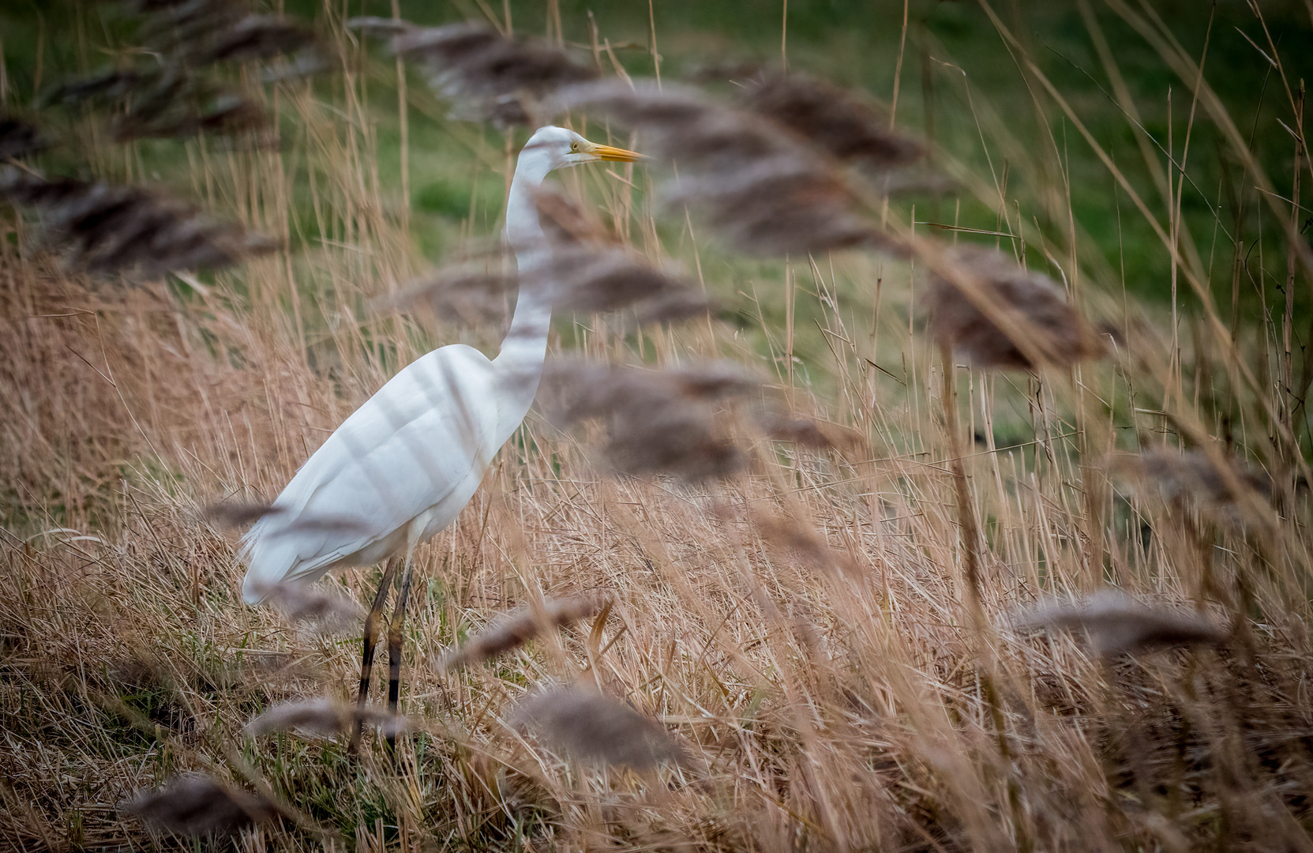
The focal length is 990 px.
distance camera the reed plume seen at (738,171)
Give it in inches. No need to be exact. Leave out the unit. 25
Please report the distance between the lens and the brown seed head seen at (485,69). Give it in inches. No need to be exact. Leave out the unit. 30
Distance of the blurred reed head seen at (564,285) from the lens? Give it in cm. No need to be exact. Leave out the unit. 71
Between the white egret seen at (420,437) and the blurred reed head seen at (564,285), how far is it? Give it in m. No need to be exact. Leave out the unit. 0.89
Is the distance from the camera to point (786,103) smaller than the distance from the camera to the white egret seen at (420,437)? yes
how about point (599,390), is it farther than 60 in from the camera no
